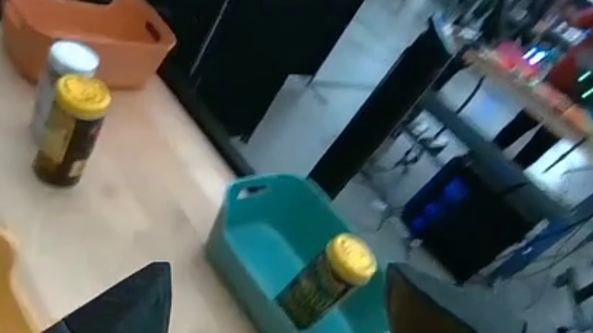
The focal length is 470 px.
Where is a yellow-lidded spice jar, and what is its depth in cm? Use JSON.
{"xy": [339, 271], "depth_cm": 42.9}
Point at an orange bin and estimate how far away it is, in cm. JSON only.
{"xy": [122, 28], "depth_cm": 70.0}
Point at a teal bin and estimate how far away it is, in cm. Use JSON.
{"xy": [278, 223], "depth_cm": 57.2}
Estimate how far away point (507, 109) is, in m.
3.332
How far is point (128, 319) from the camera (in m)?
0.076
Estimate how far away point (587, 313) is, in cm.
256.2
